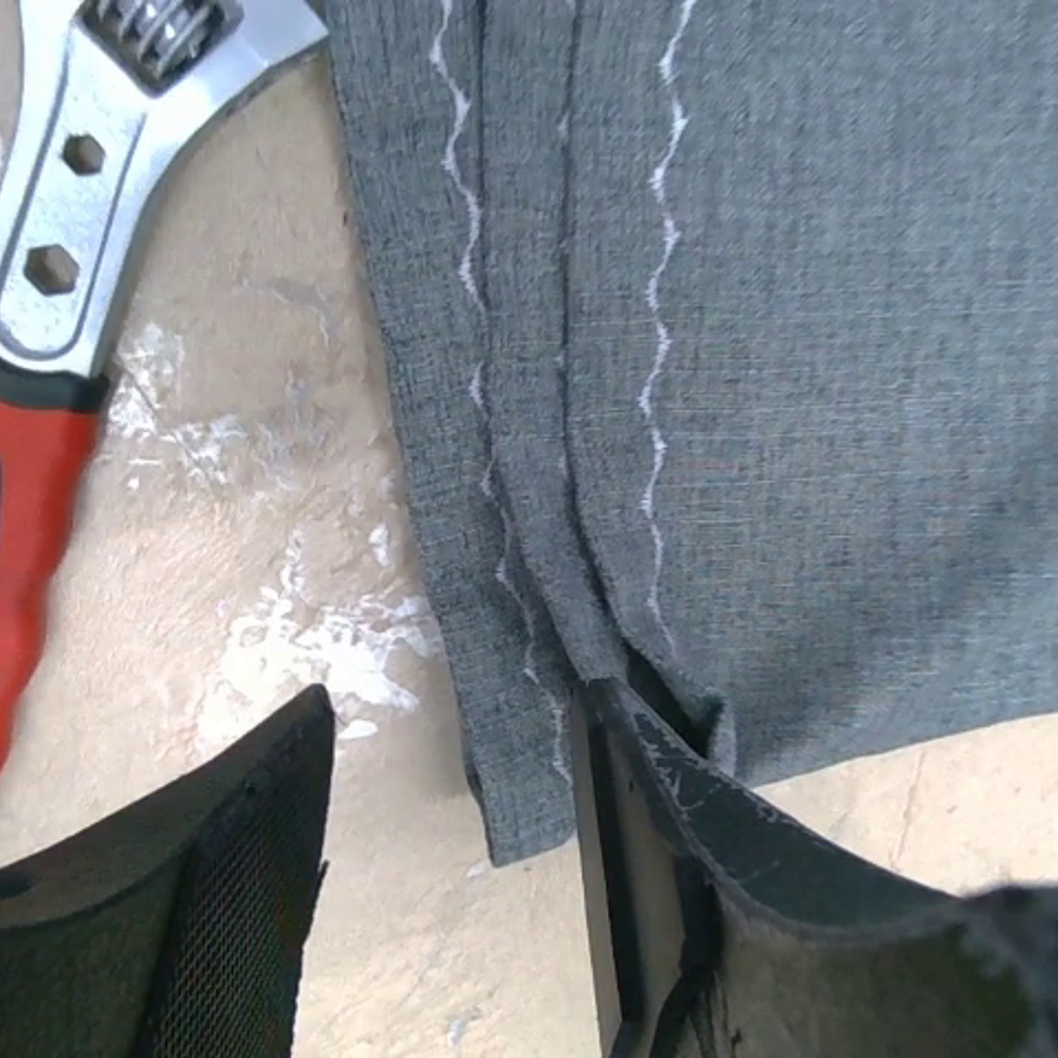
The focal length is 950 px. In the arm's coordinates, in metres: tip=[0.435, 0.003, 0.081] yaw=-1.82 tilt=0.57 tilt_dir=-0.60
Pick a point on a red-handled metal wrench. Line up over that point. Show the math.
Red-handled metal wrench: at (142, 67)
Going straight down, the gripper lands at: (418, 569)
Gap right in the image ≈ -0.046 m
Gap up in the image ≈ 0.097 m
Image right, in the arm's axes = (cos(yaw), sin(yaw)) = (cos(-1.82), sin(-1.82)) = (-0.247, -0.969)
Image up, in the arm's axes = (-sin(yaw), cos(yaw)) = (0.969, -0.247)
Move = gap right × image right + gap up × image up = -0.046 × (-0.247, -0.969) + 0.097 × (0.969, -0.247) = (0.105, 0.021) m
Target = tip + move = (0.435, 0.003) + (0.105, 0.021) = (0.540, 0.024) m
Distance to move = √(0.105² + 0.021²) = 0.107 m
Lined up already (within 0.02 m)? 0.107 ≥ 0.02, so no
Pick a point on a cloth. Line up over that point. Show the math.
Cloth: at (902, 298)
Going straight down, the gripper lands at: (418, 569)
Gap right in the image ≈ 0.112 m
Gap up in the image ≈ 0.056 m
Image right, in the arm's axes = (cos(yaw), sin(yaw)) = (cos(-1.82), sin(-1.82)) = (-0.247, -0.969)
Image up, in the arm's axes = (-sin(yaw), cos(yaw)) = (0.969, -0.247)
Move = gap right × image right + gap up × image up = 0.112 × (-0.247, -0.969) + 0.056 × (0.969, -0.247) = (0.027, -0.122) m
Target = tip + move = (0.435, 0.003) + (0.027, -0.122) = (0.462, -0.119) m
Distance to move = √(0.027² + (-0.122)²) = 0.125 m
Lined up already (within 0.02 m)? 0.125 ≥ 0.02, so no
